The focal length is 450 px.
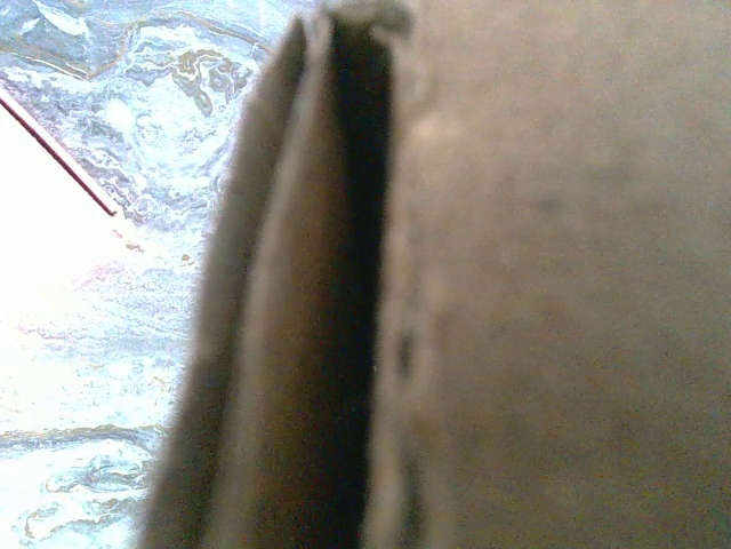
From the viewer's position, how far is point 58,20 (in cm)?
29.6

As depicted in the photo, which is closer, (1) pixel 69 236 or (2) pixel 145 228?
(1) pixel 69 236

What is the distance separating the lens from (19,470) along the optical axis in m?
0.27

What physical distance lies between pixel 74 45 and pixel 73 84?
0.088 ft

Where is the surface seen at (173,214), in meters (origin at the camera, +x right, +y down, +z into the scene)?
(-0.138, -0.042, 0.310)

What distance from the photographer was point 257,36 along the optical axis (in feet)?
1.11

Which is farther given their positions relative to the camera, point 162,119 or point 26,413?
point 162,119

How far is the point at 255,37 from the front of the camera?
33.8cm

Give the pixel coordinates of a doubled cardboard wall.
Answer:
(549, 286)

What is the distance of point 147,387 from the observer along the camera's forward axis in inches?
11.72

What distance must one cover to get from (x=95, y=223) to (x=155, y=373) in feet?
0.34

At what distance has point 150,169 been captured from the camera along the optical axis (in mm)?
308

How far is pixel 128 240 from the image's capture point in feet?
0.98

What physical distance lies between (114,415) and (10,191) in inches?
5.90

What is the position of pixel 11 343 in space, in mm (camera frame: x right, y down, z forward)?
(-223, 42, 275)

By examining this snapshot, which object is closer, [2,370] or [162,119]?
[2,370]

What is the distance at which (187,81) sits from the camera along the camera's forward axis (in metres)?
0.32

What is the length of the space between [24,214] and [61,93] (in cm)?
9.0
